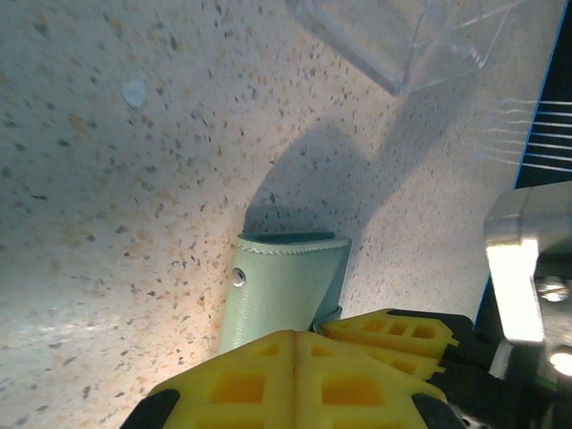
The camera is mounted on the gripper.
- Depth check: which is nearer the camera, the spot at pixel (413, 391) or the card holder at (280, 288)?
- That's the spot at pixel (413, 391).
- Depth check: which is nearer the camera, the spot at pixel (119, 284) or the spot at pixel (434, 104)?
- That's the spot at pixel (119, 284).
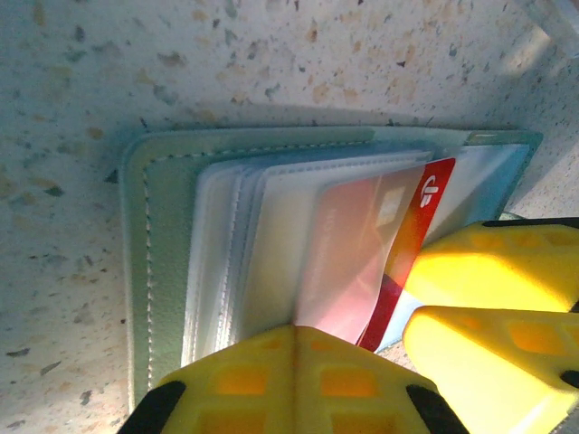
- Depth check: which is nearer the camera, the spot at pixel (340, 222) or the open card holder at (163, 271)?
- That's the open card holder at (163, 271).
